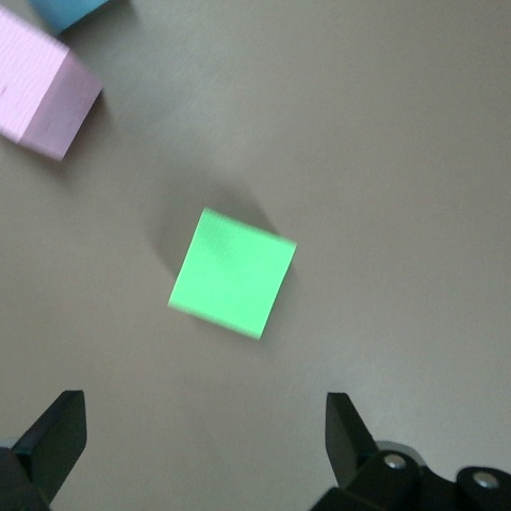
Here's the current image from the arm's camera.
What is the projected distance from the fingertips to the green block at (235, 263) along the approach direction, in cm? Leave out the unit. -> 8.8
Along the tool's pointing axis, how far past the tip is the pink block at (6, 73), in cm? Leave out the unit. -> 8.9
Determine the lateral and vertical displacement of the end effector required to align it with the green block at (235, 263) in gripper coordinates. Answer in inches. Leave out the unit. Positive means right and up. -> 0.5, 2.1
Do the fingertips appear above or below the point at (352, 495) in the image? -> above
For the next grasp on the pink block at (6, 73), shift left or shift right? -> left
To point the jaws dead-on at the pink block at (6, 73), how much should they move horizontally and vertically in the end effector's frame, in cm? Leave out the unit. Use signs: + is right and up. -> -12.1, 16.4
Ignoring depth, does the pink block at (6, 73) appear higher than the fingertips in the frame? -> yes
